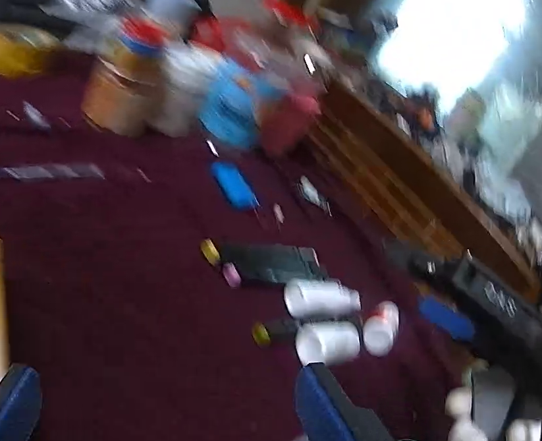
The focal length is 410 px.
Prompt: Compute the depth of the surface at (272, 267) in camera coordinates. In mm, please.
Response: about 411 mm

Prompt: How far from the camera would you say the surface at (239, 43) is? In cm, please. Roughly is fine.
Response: about 51 cm

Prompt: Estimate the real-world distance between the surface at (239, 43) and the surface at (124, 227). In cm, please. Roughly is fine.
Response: about 31 cm

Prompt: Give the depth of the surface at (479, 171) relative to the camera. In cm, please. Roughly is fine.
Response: about 109 cm

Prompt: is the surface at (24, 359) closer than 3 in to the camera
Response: no

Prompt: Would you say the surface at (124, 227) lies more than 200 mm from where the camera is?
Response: yes

